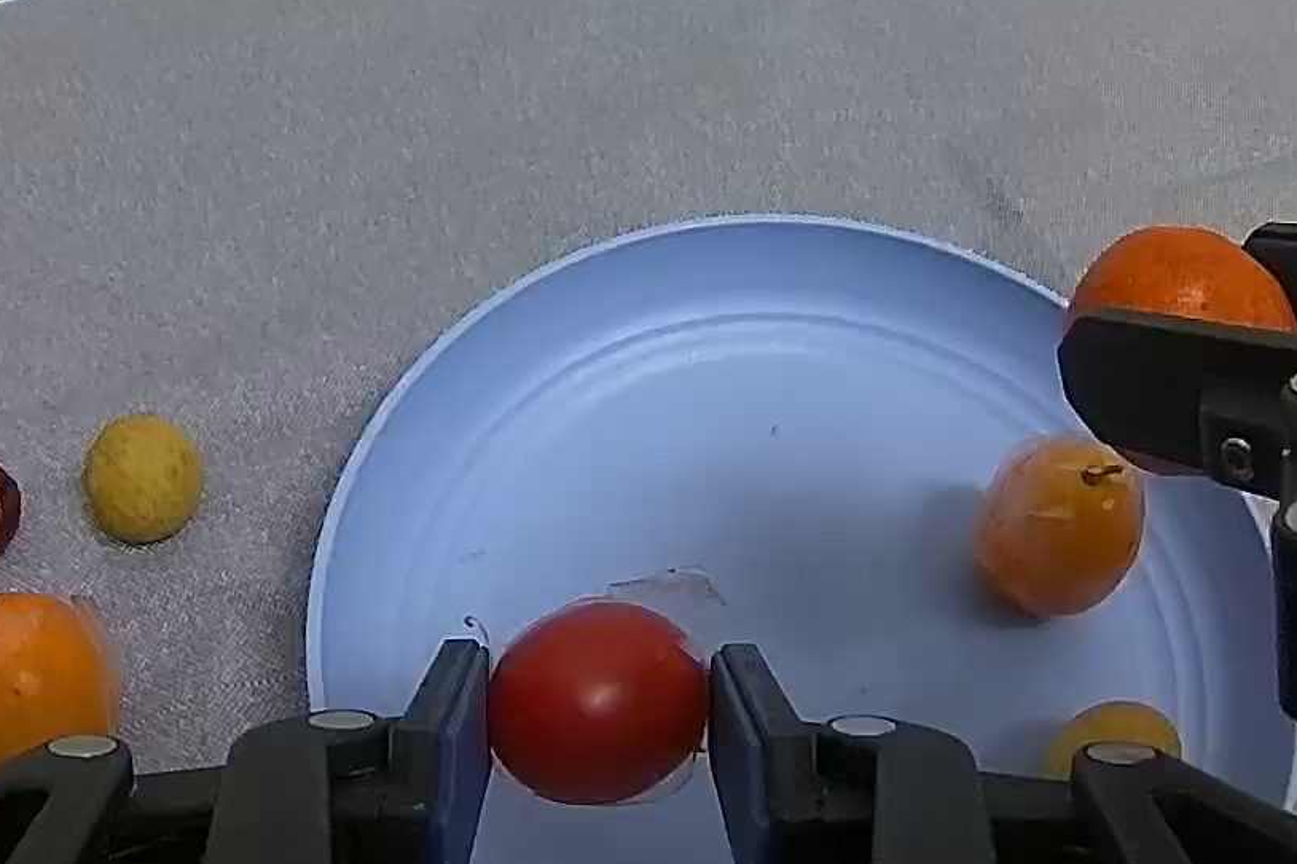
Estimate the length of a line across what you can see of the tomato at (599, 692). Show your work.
Physical span ≈ 2.6 cm
Opposite edges: (599, 598), (599, 805)
Span in pixels = 805 - 598 = 207 px
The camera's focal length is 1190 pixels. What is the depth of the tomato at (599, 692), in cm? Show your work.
Distance = focal length × physical span / span in pixels = 1190 × 2.6 / 207 = 14.9 cm
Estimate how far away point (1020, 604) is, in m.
0.243
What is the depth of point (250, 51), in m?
0.341
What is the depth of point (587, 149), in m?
0.323
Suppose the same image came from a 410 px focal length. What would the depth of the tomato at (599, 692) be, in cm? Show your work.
Distance = focal length × physical span / span in pixels = 410 × 2.6 / 207 = 5.1 cm
